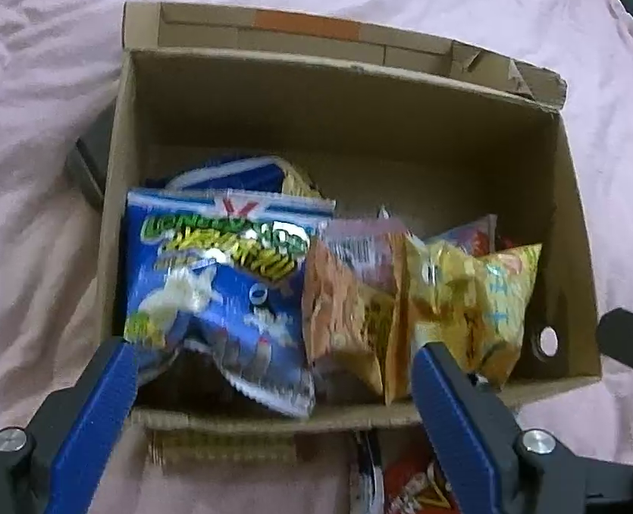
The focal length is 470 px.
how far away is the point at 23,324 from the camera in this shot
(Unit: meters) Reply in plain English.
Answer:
The camera is 0.252 m from the point at 23,324.
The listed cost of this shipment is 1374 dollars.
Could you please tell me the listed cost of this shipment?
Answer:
The listed cost of this shipment is 1374 dollars.
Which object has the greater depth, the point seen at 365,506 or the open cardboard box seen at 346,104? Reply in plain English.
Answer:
Farther: the open cardboard box
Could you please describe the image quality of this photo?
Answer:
The photo is somewhat soft and grainy, with slightly muted colours.
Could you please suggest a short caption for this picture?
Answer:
Colourful packets gathered in an open container
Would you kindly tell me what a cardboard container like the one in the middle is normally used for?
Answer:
Storing or shipping goods
